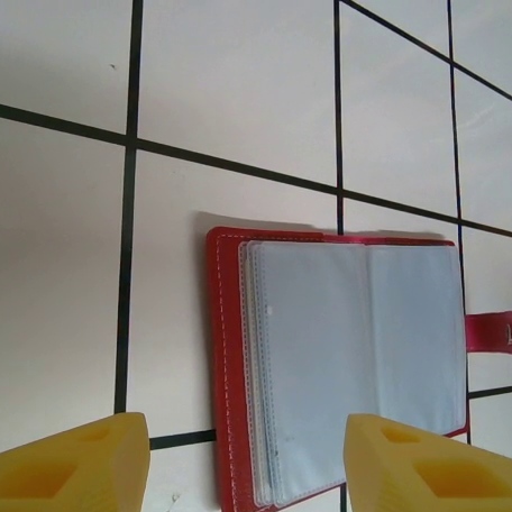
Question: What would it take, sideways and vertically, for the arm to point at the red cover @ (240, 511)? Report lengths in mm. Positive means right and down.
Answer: -1, 70

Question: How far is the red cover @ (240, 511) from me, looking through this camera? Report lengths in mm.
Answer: 153

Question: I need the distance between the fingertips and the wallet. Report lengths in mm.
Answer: 98

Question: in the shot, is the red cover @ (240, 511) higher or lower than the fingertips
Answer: lower

